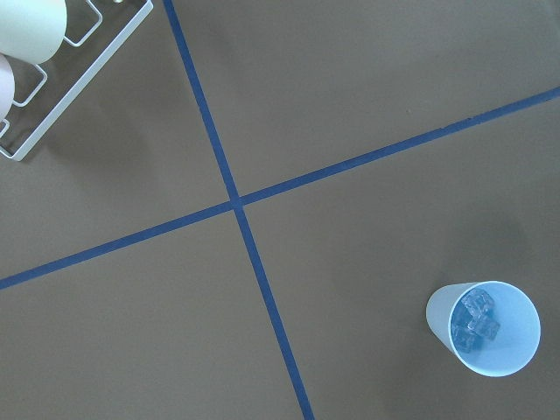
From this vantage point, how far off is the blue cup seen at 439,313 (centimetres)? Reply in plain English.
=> Maybe 37.2 cm.
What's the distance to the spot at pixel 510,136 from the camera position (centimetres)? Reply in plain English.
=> Maybe 43.3 cm.
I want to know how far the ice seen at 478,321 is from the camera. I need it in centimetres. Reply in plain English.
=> Estimated at 39.1 cm.
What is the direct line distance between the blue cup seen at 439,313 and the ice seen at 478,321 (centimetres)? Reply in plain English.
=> Best guess: 5.0 cm.
